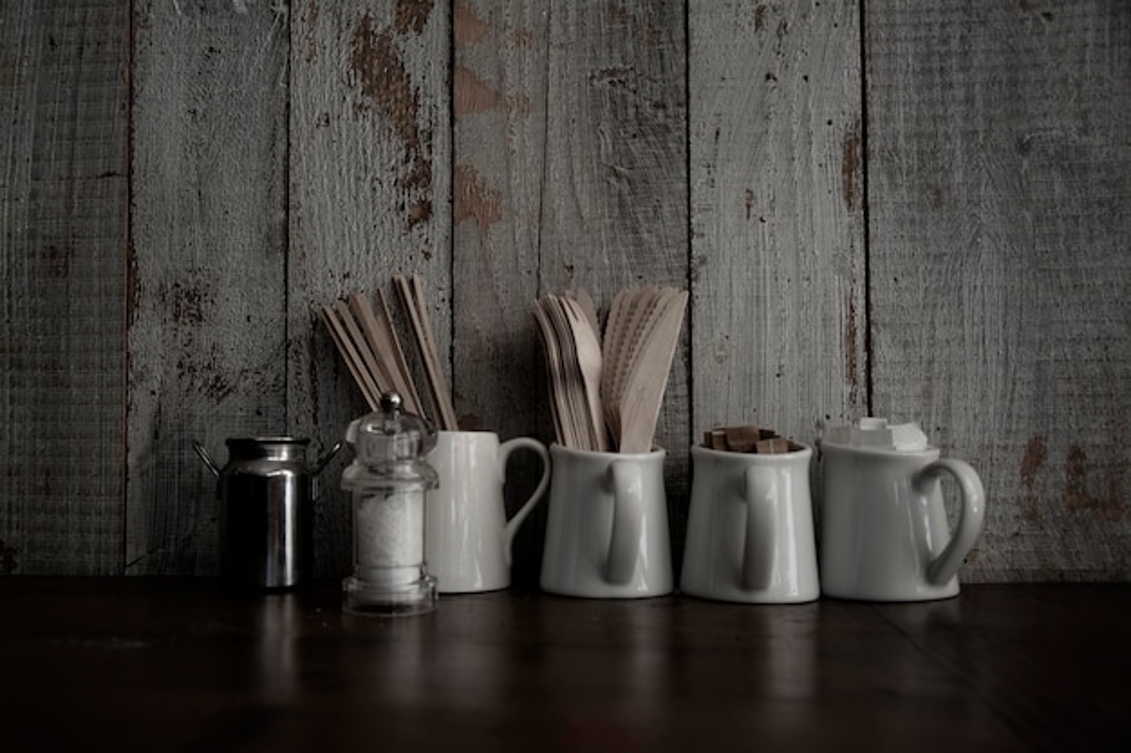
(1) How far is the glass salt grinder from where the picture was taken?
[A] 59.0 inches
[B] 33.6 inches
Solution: B
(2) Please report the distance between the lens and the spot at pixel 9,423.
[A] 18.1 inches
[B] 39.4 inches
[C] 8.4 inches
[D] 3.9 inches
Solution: B
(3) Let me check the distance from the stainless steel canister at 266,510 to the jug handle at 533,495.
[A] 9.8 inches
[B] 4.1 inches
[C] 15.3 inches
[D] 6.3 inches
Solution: D
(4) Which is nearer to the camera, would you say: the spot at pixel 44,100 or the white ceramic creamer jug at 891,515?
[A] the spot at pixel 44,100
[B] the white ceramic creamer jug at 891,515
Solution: B
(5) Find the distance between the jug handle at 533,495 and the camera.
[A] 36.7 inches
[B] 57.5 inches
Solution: A
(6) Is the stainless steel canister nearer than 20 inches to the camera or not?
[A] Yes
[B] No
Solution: B
